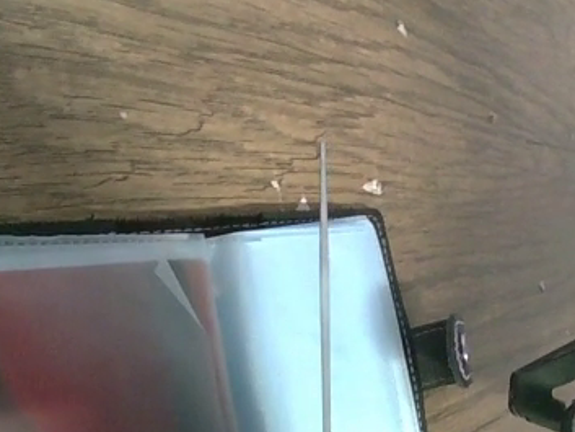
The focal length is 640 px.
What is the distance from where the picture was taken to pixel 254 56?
185mm

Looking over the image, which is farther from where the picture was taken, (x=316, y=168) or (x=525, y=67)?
(x=525, y=67)

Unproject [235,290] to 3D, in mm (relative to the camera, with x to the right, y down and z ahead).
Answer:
(-11, 17, 143)

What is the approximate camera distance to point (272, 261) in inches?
6.07

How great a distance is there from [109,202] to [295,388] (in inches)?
2.36

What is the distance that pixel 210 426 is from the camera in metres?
0.13

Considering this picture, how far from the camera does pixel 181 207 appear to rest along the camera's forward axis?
15.3cm

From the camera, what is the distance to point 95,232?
5.30 inches

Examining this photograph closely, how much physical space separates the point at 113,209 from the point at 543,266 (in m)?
0.24

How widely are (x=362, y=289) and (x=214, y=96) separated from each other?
2.56 inches

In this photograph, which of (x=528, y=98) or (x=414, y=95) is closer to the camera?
(x=414, y=95)

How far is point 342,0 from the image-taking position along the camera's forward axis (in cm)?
22.6

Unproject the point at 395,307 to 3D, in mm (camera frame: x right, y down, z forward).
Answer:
(33, 28, 190)

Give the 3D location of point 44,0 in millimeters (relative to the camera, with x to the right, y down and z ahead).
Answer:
(-50, -44, 139)

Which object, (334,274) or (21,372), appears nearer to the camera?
(21,372)

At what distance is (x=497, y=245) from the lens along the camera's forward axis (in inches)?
10.93

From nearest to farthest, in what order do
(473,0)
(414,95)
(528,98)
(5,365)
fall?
(5,365), (414,95), (473,0), (528,98)

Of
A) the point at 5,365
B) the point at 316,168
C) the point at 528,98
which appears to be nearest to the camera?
the point at 5,365

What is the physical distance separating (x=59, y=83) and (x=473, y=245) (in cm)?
17.8

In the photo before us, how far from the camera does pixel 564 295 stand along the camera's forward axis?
12.91 inches

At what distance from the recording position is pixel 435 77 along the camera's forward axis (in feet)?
0.87

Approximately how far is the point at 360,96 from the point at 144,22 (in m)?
0.09
